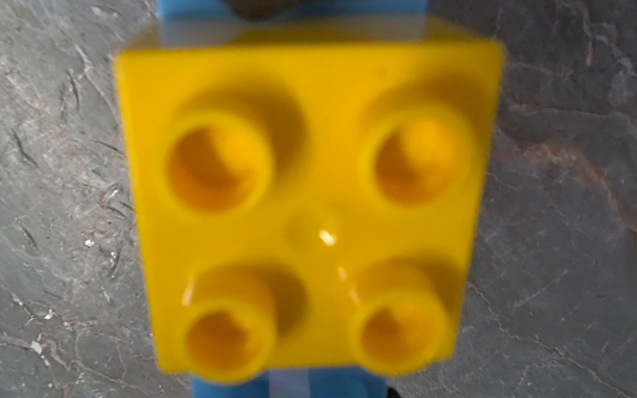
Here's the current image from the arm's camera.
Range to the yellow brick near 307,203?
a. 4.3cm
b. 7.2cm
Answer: a. 4.3cm
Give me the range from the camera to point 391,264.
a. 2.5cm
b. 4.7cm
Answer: b. 4.7cm
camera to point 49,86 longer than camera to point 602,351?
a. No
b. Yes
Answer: a. No
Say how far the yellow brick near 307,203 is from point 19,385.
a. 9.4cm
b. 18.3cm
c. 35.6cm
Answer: b. 18.3cm
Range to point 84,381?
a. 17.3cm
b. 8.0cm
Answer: a. 17.3cm
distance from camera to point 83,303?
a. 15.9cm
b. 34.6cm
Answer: a. 15.9cm
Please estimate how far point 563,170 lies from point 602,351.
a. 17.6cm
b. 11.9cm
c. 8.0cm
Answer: c. 8.0cm
